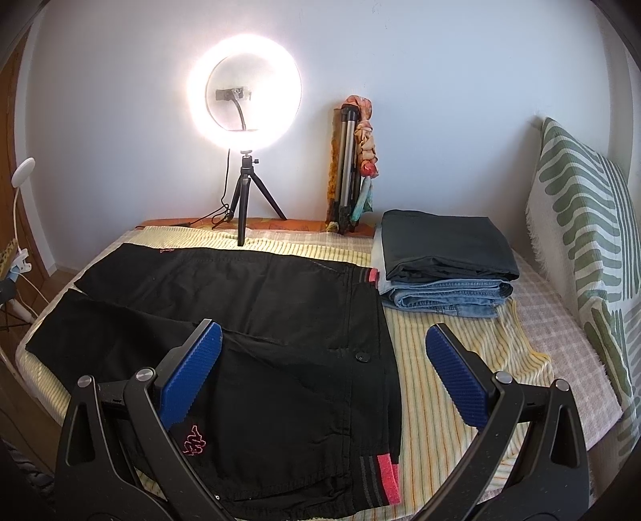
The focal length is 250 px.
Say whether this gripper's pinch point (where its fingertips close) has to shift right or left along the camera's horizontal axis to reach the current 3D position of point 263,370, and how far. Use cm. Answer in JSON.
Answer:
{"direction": "left", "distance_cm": 6.3}

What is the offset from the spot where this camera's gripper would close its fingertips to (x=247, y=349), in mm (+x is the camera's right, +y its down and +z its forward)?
(-82, 69, 120)

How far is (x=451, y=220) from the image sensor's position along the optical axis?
1.530ft

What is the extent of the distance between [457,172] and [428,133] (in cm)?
12.9

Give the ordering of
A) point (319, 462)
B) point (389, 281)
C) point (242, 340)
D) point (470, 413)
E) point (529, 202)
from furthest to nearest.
point (529, 202)
point (389, 281)
point (242, 340)
point (319, 462)
point (470, 413)

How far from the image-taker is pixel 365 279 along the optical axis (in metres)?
0.394

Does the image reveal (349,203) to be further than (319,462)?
Yes

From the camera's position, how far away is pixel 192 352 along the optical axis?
0.079m

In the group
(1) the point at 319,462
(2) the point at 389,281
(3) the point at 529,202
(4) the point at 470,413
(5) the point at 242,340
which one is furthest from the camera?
(3) the point at 529,202

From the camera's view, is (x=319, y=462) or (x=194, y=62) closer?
(x=319, y=462)

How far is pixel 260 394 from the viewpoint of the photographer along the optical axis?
0.217 metres

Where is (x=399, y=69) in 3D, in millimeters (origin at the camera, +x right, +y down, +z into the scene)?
(178, -420, 430)

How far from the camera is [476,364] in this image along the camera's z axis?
0.072 metres

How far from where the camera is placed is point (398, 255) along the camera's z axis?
1.232ft

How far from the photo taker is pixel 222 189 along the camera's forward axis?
62.3 centimetres

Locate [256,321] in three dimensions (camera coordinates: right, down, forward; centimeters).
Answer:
(-9.1, 9.4, 32.8)

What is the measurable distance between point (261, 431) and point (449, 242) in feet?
1.273

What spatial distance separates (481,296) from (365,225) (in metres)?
0.357

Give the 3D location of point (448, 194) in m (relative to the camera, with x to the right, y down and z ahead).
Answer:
(0.334, -0.156, 0.578)

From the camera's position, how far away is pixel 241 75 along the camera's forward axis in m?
0.439

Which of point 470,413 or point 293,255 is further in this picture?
point 293,255

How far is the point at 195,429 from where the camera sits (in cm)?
18.0

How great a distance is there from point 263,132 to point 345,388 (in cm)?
48.3

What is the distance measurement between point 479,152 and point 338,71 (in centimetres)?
40.4

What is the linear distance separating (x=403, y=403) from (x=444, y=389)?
56mm

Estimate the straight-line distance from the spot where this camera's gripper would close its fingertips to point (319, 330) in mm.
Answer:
197

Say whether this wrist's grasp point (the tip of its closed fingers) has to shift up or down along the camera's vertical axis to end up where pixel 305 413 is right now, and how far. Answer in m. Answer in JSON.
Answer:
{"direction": "down", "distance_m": 0.122}
